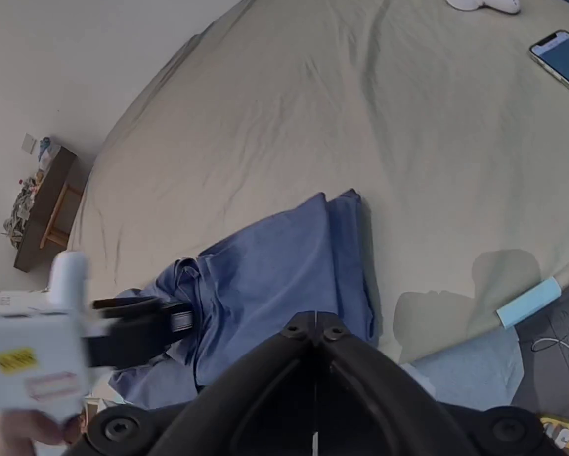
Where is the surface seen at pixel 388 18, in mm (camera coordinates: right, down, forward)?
(167, -347, 357)

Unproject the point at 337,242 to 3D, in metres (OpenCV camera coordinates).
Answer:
(0.044, 0.013, 0.229)

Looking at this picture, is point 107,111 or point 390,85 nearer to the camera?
point 390,85

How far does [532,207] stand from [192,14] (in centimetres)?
156.3

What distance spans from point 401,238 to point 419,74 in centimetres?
21.1

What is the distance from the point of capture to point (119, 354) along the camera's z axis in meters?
0.186

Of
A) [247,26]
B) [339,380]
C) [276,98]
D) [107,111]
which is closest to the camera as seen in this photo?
[339,380]

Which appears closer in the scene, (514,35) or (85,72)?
(514,35)

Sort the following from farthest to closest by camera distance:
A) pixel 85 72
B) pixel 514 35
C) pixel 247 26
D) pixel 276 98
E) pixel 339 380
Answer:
1. pixel 85 72
2. pixel 247 26
3. pixel 276 98
4. pixel 514 35
5. pixel 339 380

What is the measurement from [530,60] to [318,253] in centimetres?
31.6

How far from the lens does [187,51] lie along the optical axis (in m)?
1.104

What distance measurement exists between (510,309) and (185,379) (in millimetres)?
328

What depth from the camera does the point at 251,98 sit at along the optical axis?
1.637 feet

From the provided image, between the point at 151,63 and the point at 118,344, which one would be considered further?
the point at 151,63

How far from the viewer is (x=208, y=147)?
1.707 ft

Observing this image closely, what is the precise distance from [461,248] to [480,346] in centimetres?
8.0

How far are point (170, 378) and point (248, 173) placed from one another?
299mm

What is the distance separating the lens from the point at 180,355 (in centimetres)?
29.6

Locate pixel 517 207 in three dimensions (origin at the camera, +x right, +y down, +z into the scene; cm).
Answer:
(18.6, -1.1, 17.3)

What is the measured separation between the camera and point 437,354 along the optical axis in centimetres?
18.0

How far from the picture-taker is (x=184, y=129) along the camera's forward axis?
25.27 inches

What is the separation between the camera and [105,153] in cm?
132.5

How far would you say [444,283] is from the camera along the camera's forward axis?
0.195 metres
